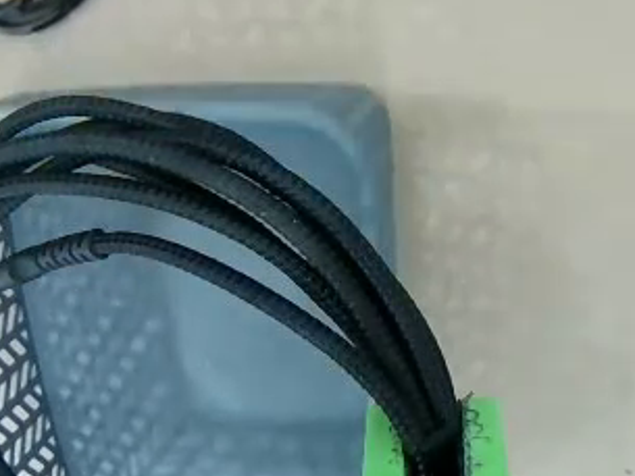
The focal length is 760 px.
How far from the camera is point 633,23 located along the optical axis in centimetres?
29.6

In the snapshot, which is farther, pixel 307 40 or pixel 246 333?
pixel 246 333

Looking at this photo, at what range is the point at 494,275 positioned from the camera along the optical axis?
1.137ft

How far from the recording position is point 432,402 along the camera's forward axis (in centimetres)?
12.5

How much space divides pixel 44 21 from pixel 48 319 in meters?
0.159

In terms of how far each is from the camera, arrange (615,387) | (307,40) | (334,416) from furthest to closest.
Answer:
(334,416) → (615,387) → (307,40)

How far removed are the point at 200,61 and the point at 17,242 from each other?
0.468ft

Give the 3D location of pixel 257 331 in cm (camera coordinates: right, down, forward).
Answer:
(-3.1, 4.7, 37.6)

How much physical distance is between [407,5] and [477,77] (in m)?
0.044

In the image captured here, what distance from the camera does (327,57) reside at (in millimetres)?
327

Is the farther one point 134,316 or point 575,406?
point 134,316

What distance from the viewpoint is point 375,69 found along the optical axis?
325 mm

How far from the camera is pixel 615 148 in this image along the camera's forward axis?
31.5 cm

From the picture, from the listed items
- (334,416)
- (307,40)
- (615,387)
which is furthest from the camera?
(334,416)

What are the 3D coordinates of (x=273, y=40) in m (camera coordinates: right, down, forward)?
(-0.021, -0.088, 0.329)

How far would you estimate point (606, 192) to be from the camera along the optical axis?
32.3 centimetres

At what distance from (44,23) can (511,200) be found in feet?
0.782

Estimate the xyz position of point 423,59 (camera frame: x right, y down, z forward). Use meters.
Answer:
(0.045, -0.078, 0.319)

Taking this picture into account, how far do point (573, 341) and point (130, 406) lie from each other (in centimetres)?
24.1

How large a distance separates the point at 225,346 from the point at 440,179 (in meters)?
0.139

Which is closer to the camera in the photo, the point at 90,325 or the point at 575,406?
the point at 575,406

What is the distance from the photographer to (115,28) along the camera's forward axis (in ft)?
1.121

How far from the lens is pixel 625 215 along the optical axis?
32.5 centimetres
